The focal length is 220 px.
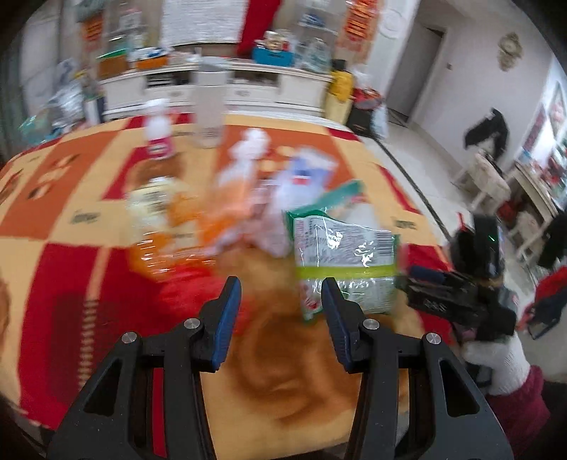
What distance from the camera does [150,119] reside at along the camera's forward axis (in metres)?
0.278

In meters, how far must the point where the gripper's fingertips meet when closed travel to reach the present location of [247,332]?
0.091

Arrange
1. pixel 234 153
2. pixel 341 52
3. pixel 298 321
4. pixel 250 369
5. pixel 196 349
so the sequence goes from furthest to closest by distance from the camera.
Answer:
pixel 341 52, pixel 234 153, pixel 298 321, pixel 250 369, pixel 196 349

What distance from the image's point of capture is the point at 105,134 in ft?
1.209

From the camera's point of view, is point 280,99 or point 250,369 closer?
point 250,369

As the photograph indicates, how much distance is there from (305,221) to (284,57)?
169.4 cm

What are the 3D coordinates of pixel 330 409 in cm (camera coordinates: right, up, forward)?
(4.7, -16.7, 15.0)

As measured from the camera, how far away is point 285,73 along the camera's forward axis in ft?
4.434

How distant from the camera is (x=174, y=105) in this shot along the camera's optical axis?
1.375m

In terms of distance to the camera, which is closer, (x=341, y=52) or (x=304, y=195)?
(x=304, y=195)

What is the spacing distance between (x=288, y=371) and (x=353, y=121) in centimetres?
204.7

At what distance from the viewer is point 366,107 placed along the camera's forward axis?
1644mm

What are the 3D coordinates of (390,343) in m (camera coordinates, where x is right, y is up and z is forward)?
(0.040, -0.041, 0.065)

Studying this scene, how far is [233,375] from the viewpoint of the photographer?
0.160m

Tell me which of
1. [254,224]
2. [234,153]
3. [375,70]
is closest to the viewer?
[254,224]

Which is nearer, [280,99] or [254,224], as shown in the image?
[254,224]

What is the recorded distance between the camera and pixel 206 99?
0.303 m

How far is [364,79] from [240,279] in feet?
6.894

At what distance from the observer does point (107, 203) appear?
0.249 meters

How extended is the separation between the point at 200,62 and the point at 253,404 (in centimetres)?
44.7

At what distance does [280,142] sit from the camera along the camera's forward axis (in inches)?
16.50

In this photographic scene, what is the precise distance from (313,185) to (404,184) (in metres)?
1.527

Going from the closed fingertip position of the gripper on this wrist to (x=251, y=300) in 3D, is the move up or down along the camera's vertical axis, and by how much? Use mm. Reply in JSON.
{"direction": "down", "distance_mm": 35}

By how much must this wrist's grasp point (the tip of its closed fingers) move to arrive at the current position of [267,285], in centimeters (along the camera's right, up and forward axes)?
(-1.4, -2.2, 9.6)

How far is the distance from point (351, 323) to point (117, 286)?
23.3 cm

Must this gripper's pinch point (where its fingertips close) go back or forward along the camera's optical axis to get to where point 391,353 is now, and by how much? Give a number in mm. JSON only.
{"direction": "back", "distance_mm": 71}

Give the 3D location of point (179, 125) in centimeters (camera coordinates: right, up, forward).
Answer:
(-23.0, 23.9, 41.5)
